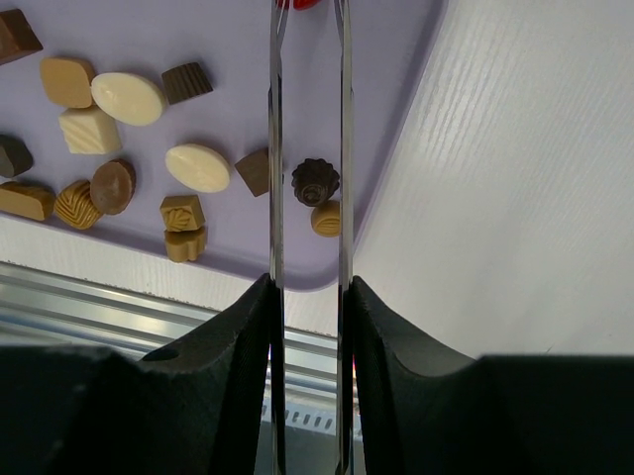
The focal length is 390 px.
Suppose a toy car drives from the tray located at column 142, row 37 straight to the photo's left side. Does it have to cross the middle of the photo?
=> no
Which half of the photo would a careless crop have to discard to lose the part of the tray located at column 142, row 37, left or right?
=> left
